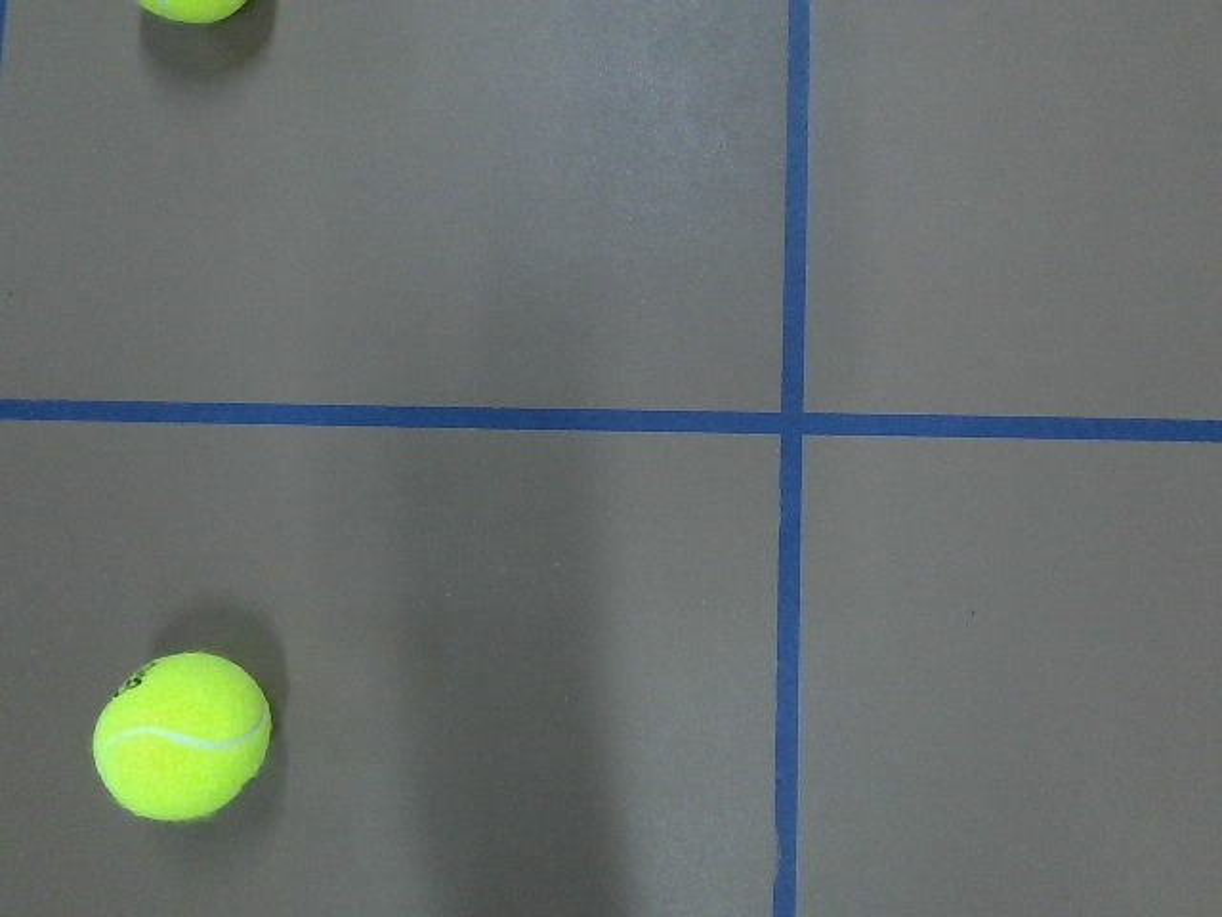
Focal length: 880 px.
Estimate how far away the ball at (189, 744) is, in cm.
36.1
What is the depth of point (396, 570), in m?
0.414
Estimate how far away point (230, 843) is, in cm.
41.1
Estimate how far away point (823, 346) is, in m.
0.409
